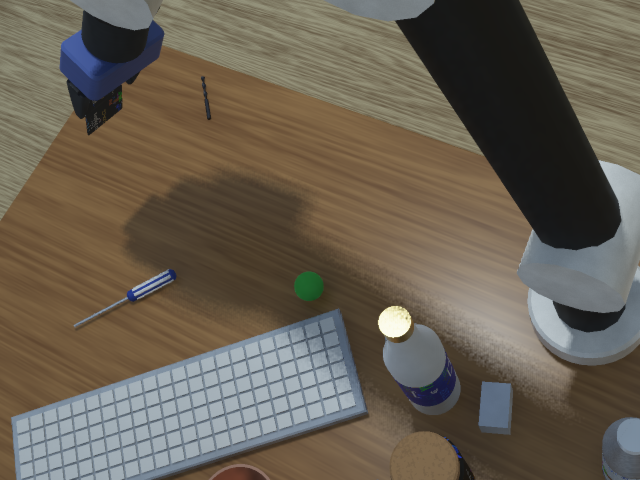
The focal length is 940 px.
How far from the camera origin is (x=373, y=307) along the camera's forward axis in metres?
1.119

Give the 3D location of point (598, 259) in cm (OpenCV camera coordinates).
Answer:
(24.1, 1.7, 81.7)

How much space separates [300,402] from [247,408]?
6.5 centimetres

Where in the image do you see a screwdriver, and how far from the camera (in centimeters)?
(140, 291), 119.5 centimeters

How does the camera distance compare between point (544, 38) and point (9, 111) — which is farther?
point (9, 111)

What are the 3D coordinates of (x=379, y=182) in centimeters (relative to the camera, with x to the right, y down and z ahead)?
(7.5, -7.2, 118.6)

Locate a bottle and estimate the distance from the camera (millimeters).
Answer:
(418, 362), 907 millimeters

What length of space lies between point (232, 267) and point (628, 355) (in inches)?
19.09

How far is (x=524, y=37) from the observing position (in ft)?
2.067

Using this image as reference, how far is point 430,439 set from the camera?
90.3 centimetres

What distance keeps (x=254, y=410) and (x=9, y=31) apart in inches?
62.67

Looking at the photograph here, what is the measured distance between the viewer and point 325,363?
1.088 metres

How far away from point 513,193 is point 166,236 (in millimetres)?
591

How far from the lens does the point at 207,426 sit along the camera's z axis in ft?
3.591

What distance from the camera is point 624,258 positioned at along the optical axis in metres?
0.828

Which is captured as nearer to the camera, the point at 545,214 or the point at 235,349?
the point at 545,214

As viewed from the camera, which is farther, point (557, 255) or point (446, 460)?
point (446, 460)

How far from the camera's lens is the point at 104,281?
1.234m

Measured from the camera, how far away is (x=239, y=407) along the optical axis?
109.6 cm
